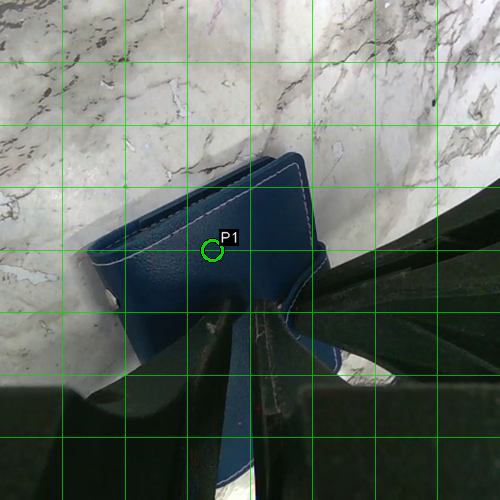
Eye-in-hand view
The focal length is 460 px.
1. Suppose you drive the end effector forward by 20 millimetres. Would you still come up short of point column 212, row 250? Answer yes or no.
No
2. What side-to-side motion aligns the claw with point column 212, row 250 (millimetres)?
Left 8 millimetres
